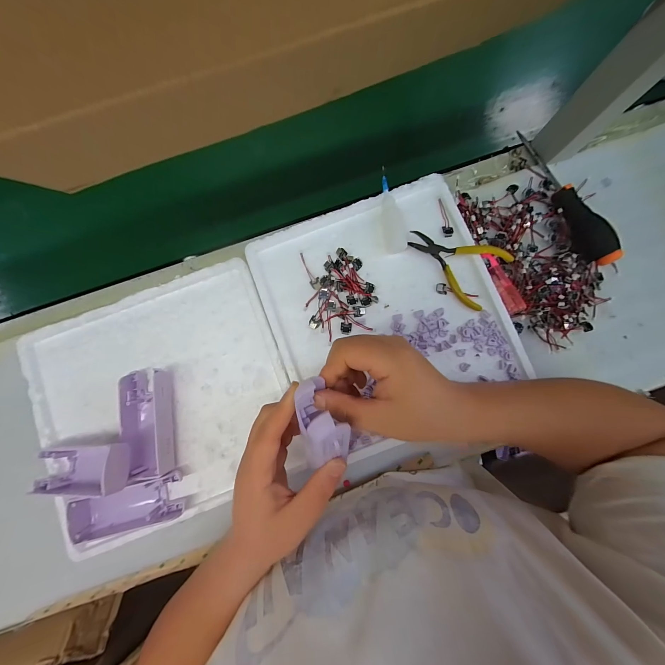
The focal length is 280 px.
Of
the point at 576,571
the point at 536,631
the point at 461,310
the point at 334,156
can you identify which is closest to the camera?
the point at 536,631

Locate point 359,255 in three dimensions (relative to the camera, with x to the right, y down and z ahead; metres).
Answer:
(0.032, -0.092, 0.335)

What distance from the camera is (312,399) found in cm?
20.3

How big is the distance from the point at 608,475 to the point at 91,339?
522 mm

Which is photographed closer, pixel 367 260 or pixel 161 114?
pixel 161 114

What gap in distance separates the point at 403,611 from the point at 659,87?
718 mm

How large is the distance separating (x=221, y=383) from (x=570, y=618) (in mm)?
327

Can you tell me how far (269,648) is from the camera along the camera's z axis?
0.183 metres

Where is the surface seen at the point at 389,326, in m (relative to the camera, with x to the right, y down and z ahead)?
(0.066, -0.007, 0.321)

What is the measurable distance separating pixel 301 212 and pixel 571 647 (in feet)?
1.505

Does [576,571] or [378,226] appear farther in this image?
[378,226]

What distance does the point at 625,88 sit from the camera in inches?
10.26

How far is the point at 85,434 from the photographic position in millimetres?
312

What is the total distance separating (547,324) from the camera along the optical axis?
328mm

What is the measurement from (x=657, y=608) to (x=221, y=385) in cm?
36.2

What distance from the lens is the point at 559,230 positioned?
33.9 cm

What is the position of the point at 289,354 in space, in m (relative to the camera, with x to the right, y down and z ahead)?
(-0.049, 0.025, 0.317)

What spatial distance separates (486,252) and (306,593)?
0.359 meters

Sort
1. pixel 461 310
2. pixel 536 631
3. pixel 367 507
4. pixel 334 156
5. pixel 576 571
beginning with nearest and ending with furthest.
pixel 536 631, pixel 576 571, pixel 367 507, pixel 461 310, pixel 334 156

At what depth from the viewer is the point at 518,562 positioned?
7.35 inches

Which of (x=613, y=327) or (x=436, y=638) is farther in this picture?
(x=613, y=327)

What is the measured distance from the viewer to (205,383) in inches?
12.70

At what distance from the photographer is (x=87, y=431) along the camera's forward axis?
312 millimetres
